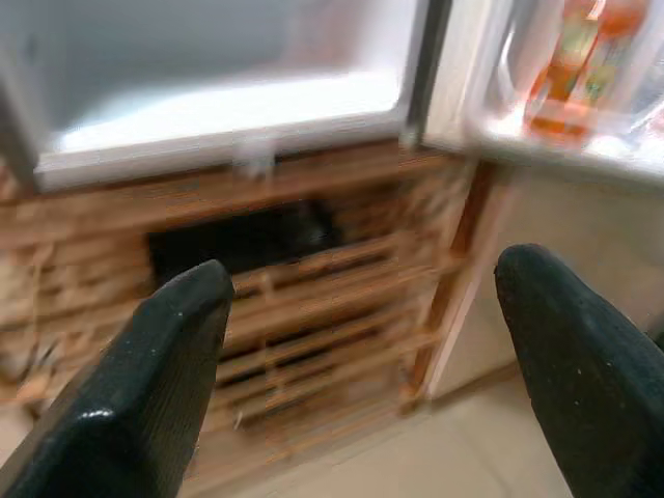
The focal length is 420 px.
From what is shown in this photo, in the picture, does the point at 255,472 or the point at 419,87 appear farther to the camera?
the point at 255,472

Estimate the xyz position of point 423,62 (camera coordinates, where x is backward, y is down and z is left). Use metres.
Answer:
(-0.393, -0.175, -0.082)

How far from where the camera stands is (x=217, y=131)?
0.398m

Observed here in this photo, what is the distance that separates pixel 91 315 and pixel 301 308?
0.813 feet

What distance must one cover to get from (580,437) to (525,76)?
31.5 centimetres

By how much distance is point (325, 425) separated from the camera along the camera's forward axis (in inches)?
33.38

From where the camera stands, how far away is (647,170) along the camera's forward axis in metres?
0.327

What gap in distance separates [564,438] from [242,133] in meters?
0.386

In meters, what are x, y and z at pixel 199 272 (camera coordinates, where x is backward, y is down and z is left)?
(-0.090, 0.005, 0.029)

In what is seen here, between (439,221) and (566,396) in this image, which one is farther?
(439,221)

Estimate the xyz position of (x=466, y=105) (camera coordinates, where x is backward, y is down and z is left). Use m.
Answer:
(-0.349, -0.120, -0.108)

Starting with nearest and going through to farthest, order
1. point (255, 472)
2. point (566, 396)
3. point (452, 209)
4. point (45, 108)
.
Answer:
point (566, 396), point (45, 108), point (452, 209), point (255, 472)

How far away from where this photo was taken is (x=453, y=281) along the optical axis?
65.8 centimetres

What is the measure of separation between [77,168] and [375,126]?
29.1 cm

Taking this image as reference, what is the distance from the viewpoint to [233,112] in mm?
424

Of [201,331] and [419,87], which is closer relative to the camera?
[201,331]

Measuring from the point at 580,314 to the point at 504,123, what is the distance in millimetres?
311

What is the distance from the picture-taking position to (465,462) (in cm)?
82.6

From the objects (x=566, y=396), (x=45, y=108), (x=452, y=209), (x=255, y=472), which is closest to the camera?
(x=566, y=396)

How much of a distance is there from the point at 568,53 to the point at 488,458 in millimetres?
787

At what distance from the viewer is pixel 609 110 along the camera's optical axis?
316 millimetres

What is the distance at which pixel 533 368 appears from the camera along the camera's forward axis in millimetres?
83

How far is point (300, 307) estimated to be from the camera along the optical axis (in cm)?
51.9
